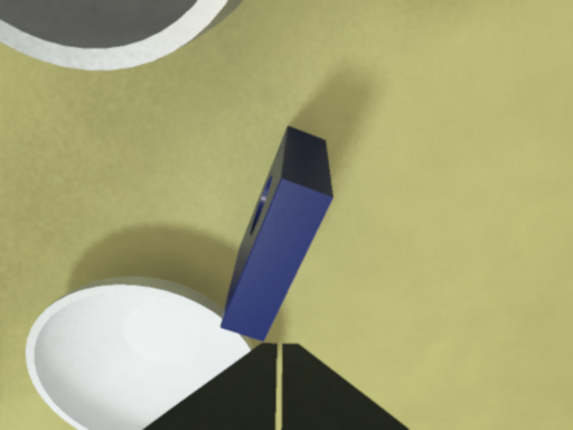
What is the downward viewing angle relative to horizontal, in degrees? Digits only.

62

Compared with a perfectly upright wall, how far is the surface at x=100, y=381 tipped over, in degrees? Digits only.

52

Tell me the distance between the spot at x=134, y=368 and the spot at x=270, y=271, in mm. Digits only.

166

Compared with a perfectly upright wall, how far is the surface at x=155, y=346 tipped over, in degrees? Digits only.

90

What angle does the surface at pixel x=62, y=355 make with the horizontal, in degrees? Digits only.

49

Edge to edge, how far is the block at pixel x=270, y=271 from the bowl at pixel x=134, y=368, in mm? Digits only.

18

